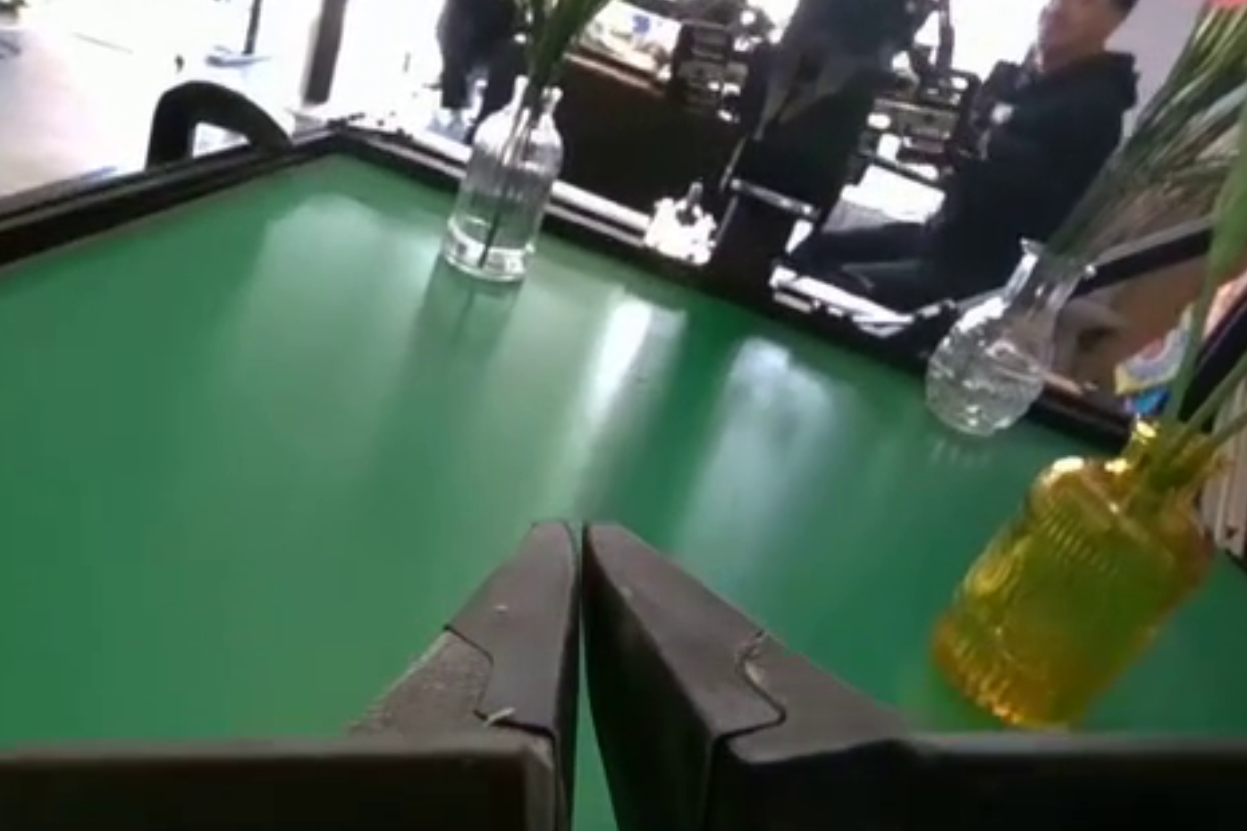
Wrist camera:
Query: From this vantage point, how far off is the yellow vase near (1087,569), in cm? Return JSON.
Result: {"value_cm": 32.9}
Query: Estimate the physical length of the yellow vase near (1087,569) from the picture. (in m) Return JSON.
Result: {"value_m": 0.133}
